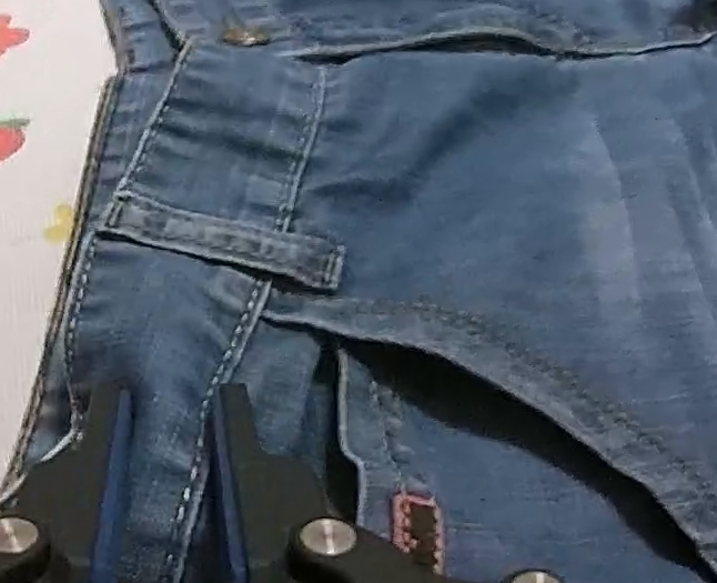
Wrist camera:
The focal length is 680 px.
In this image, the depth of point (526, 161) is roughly 20.4 cm.
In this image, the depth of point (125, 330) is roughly 13.5 cm.
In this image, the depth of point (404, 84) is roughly 21.4 cm.
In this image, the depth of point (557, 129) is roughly 21.9 cm.
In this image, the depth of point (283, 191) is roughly 17.1 cm.
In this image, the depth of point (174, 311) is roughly 14.0 cm.
